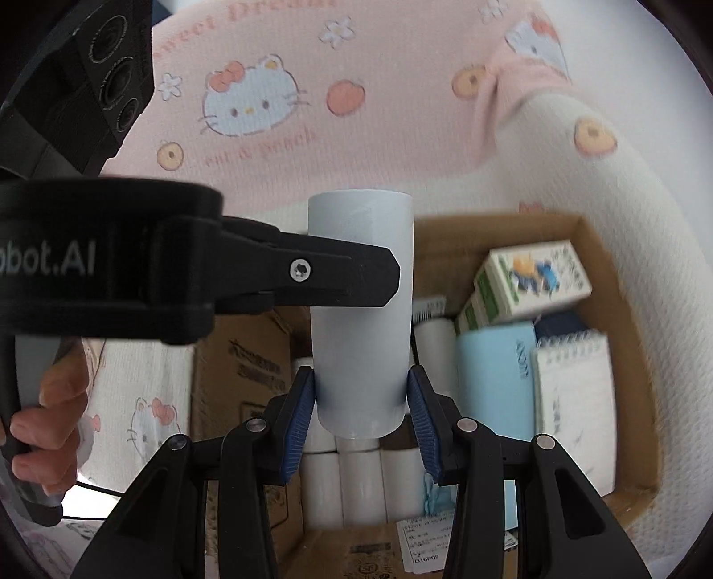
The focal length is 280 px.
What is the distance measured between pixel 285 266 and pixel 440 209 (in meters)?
0.491

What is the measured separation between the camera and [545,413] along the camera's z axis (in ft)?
0.617

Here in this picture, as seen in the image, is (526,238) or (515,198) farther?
(515,198)

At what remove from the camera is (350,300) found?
0.081 metres

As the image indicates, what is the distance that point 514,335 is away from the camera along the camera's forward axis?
0.750ft

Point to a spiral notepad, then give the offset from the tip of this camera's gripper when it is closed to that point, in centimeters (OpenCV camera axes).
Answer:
(575, 401), offset (21.4, 6.5, 6.1)

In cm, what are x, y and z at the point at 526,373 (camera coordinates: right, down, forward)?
(15.8, 7.0, 21.4)

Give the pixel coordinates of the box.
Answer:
(624, 312)

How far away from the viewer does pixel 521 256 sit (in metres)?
0.250

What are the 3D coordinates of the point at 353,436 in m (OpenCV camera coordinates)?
(-0.002, 0.060, 0.108)

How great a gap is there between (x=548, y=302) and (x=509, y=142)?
0.285m

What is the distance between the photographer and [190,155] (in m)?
0.407

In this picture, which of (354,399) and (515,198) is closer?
(354,399)

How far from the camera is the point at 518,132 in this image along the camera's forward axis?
1.032 feet

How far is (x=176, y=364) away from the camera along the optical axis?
32.4 cm

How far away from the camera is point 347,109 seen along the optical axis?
0.418 meters

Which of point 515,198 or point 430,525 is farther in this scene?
point 515,198

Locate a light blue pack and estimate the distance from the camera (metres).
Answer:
[495,379], 0.218 metres

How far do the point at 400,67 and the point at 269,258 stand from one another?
1.690 ft

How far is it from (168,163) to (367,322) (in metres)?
0.558
